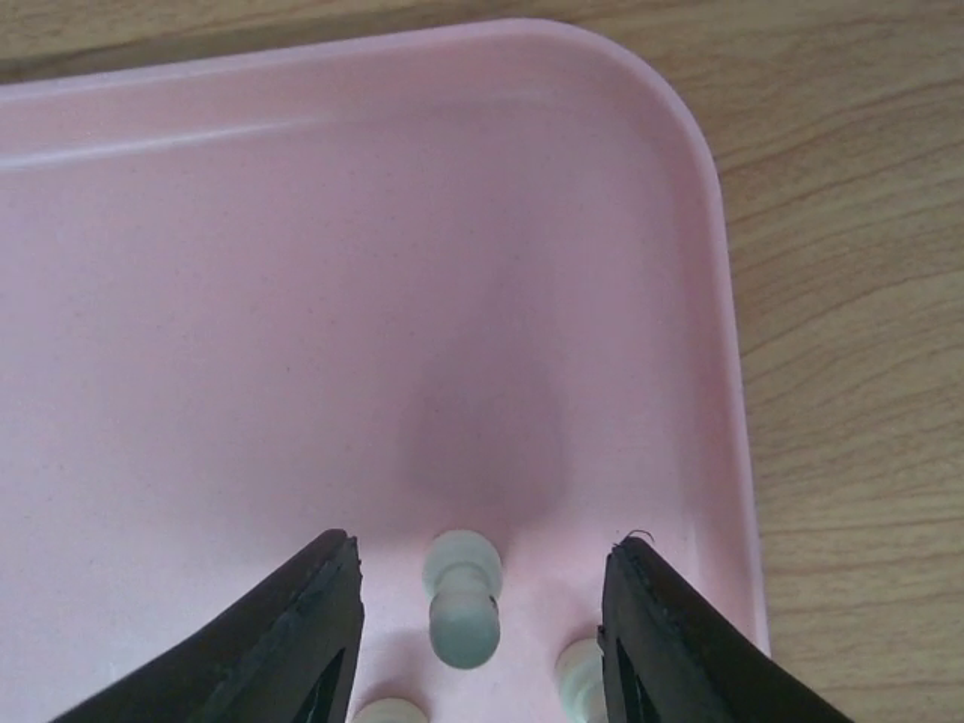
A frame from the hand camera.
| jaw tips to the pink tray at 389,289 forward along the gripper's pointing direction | 3 centimeters |
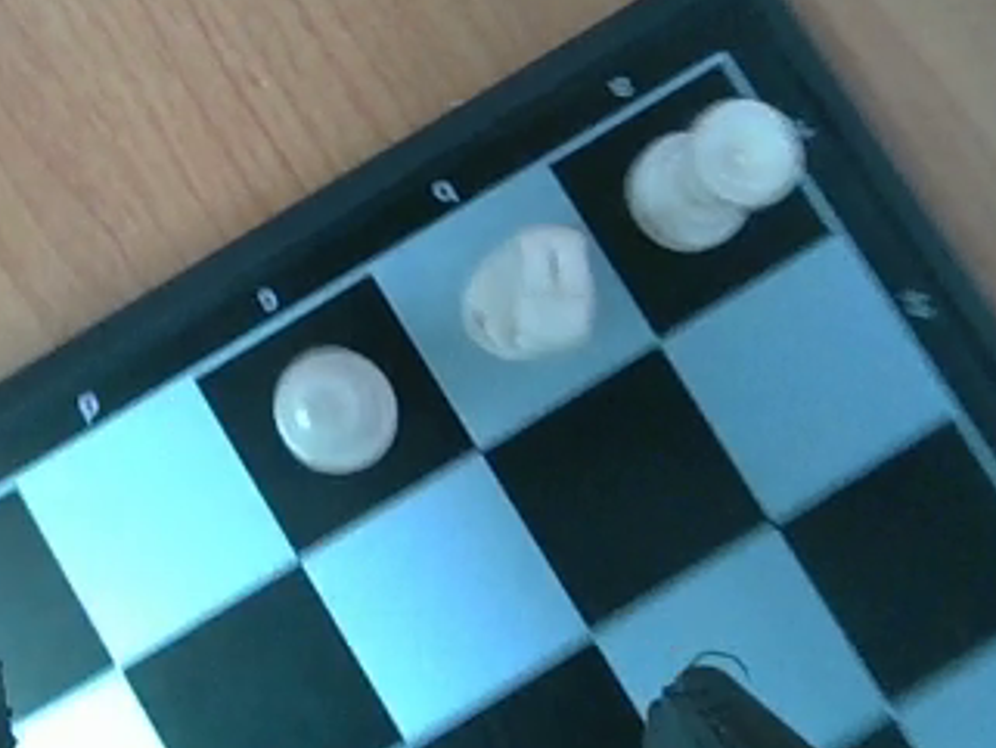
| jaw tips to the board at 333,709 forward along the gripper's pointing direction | 6 centimeters |
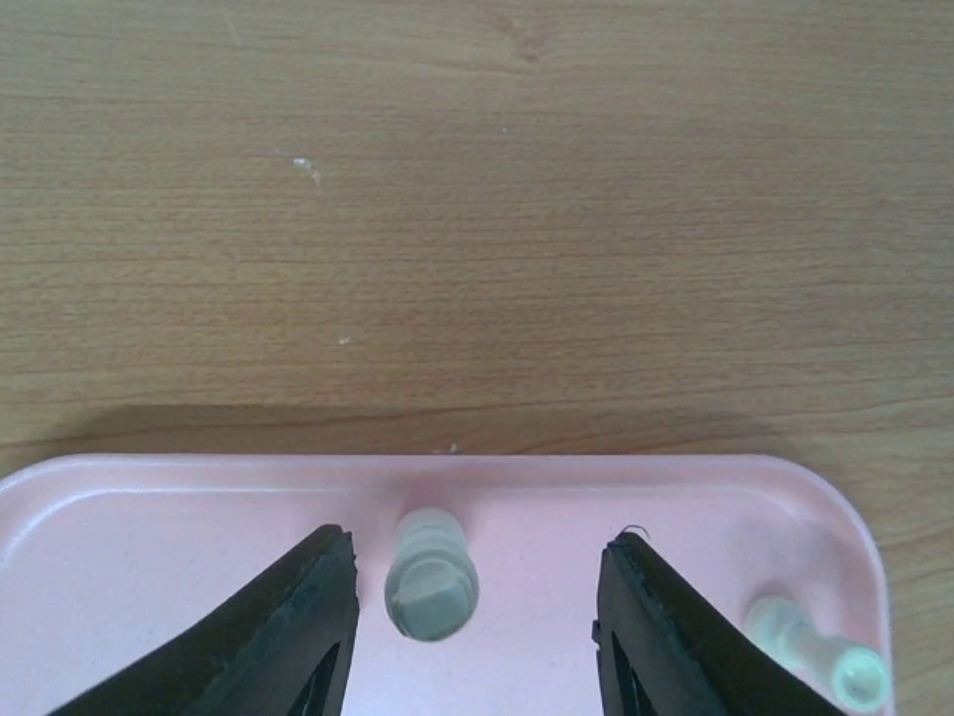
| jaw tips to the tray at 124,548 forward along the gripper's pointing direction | 3 centimeters |
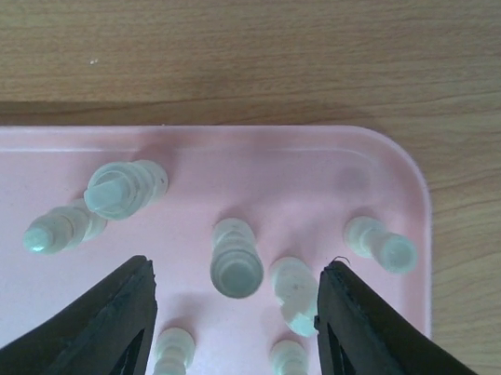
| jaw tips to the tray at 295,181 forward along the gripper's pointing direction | 6 centimeters |
